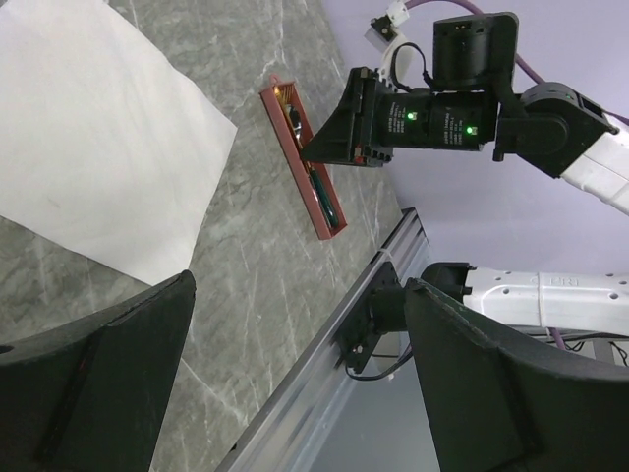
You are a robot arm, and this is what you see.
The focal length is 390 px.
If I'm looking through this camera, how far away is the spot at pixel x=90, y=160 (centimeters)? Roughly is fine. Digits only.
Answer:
29
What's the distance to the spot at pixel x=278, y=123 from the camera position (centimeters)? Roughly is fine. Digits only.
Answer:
47
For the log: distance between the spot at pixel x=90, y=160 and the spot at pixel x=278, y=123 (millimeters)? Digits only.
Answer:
237
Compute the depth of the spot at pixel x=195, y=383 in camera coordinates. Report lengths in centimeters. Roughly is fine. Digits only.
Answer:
33
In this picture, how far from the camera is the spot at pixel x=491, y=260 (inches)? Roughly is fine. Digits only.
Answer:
30
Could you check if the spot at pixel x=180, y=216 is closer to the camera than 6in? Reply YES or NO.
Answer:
NO.
